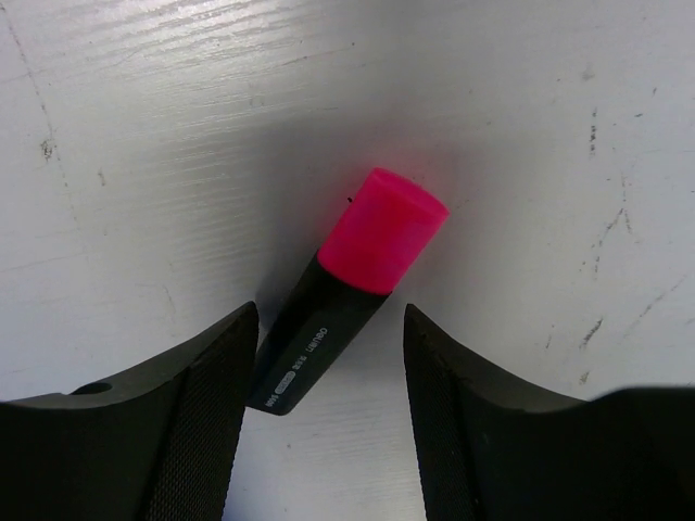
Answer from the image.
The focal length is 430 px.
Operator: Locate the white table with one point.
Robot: (164, 130)
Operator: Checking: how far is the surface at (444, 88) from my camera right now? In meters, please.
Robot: 0.113m.
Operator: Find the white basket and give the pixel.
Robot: No white basket in view.
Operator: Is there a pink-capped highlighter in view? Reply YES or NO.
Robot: YES.
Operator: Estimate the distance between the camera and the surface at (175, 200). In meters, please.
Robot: 0.128m.
